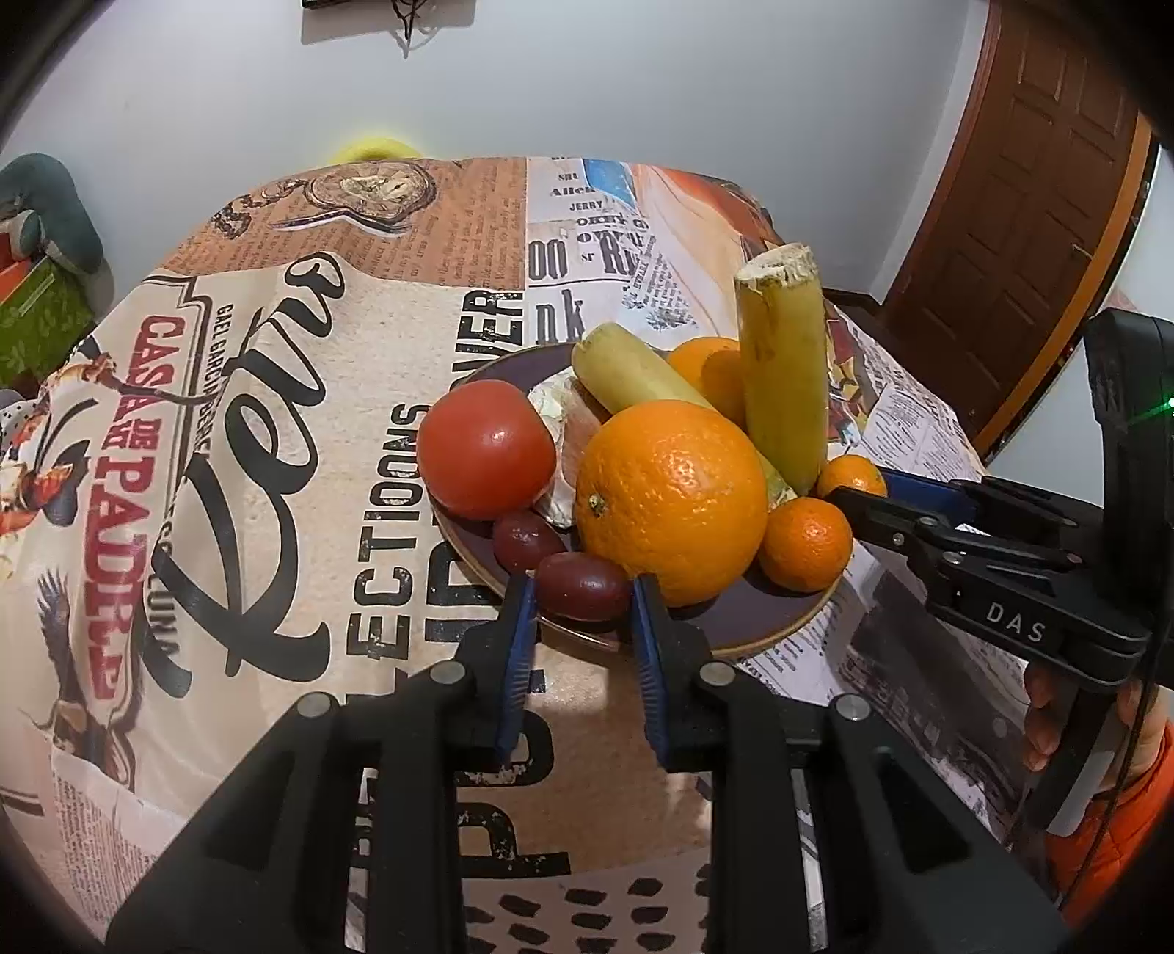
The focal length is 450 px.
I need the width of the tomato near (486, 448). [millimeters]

43 millimeters

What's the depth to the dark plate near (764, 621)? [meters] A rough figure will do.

0.14 meters

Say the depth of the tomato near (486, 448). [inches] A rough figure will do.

5 inches

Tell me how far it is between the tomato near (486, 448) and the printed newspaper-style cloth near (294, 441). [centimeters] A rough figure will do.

12 centimeters

